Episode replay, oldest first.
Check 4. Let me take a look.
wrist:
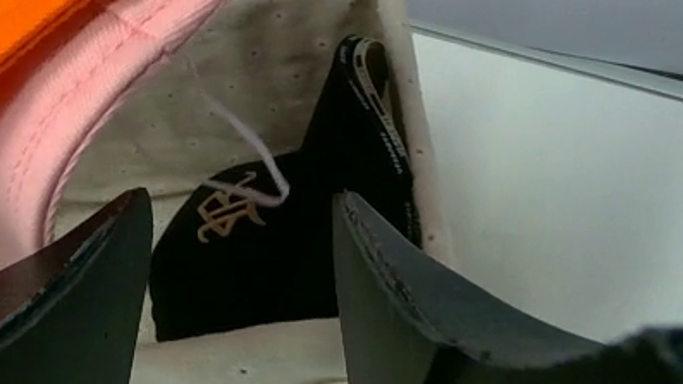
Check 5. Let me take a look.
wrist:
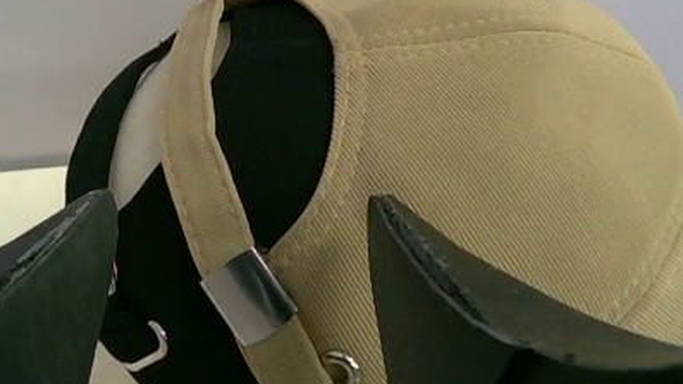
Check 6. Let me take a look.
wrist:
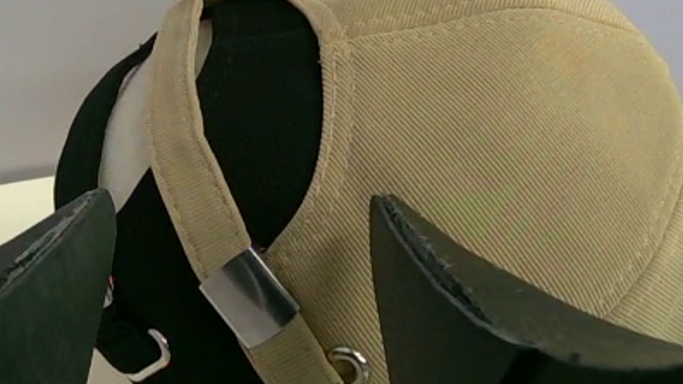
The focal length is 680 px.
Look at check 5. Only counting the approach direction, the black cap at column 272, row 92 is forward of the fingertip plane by 3.2cm.
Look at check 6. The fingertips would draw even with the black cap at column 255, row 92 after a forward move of 2.9cm.
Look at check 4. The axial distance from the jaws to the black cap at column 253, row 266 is 8.7cm.
